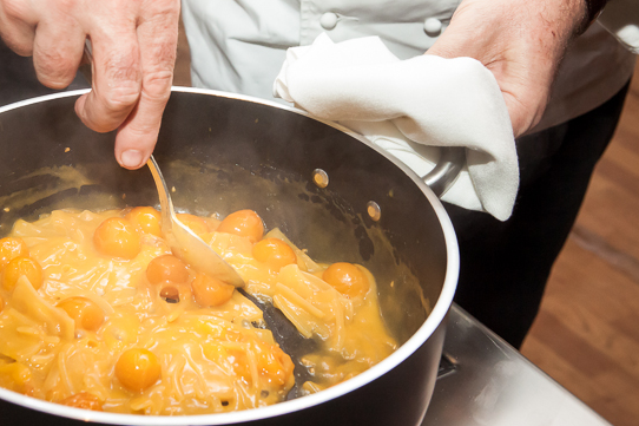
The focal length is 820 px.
Operator: Need the yellow cherry tomato located at (347, 279)'s length.
A: 0.018 metres
B: 0.031 metres
Robot: B: 0.031 metres
Operator: Could you estimate how far the white folded cloth is from the camera?
A: 0.250 metres
B: 0.129 metres
C: 0.066 metres
D: 0.485 metres
Robot: D: 0.485 metres
